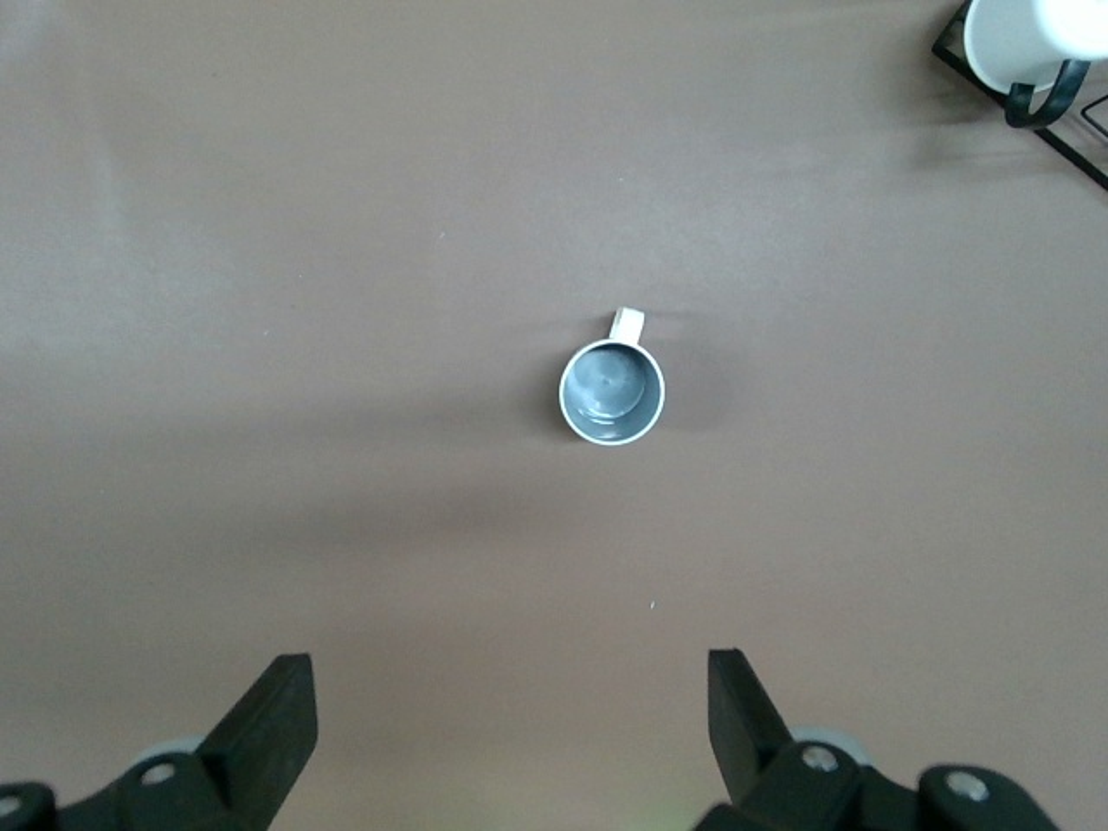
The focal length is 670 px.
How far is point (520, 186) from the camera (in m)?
0.587
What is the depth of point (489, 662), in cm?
66.5
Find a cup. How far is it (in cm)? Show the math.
Location: (613, 385)
Edge pixels: (573, 430), (648, 355)
Size in pixels = √((648 - 573)² + (430 - 355)²) = 106 px
True size ≈ 9.3 cm
Depth = focal length × true size / size in pixels = 670 × 9.3 / 106 = 58.8 cm
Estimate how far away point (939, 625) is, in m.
0.648
